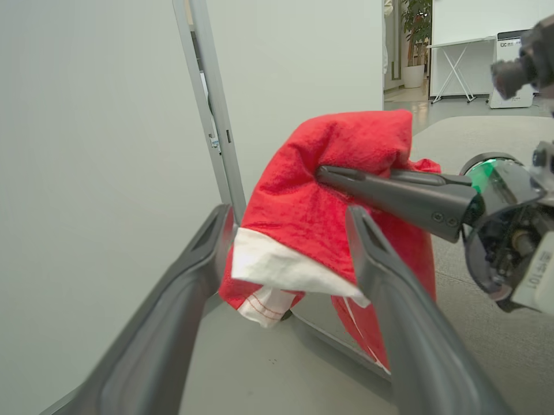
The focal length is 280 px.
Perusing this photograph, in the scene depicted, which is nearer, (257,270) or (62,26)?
(257,270)

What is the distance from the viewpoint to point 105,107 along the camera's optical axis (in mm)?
511

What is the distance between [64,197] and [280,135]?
1.845 feet

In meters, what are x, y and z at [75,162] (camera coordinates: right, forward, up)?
(-0.355, 0.494, 0.079)

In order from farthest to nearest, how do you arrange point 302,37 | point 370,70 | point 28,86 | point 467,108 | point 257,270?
point 467,108, point 370,70, point 302,37, point 28,86, point 257,270

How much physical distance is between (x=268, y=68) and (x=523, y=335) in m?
0.761

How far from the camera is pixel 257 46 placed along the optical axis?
0.723m

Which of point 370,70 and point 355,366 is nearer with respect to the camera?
point 355,366

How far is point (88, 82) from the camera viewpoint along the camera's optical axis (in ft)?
1.582

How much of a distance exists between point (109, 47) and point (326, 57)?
67.7 centimetres

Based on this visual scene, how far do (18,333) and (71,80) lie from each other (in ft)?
1.447

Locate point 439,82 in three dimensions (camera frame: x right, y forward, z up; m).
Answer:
(1.891, 3.183, 1.458)

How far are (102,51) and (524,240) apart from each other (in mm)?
628

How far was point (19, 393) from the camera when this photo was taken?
48.9cm

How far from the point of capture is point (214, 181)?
721mm

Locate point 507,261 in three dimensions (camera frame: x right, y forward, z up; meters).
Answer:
(0.117, 0.139, -0.028)

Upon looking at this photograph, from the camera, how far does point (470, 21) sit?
2.698 metres

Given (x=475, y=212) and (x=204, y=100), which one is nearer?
(x=475, y=212)

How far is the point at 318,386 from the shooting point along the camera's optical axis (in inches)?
22.63

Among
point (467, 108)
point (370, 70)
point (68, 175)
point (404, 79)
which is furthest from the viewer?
point (404, 79)

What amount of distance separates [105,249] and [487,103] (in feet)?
11.574

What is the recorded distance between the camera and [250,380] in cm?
60.7

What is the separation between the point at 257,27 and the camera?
70.7 cm
